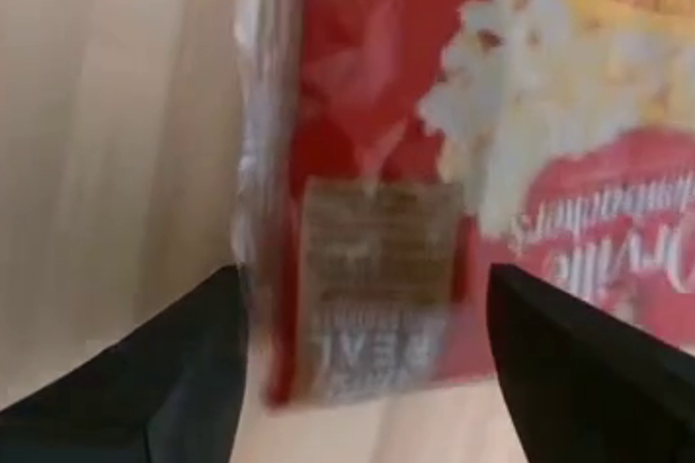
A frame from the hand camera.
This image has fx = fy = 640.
Find the gripper displacement, left-right and up-down in the camera view, that aligns it with the flat red popcorn packet at column 555, row 135. Report lengths in inches. Just the number. Positive means right and up.
Answer: (1.4, 0.8)
how far in front of the tool tip is the flat red popcorn packet at column 555, row 135, along the approach
Report lengths in inches. Just the number.
Answer: 0.9
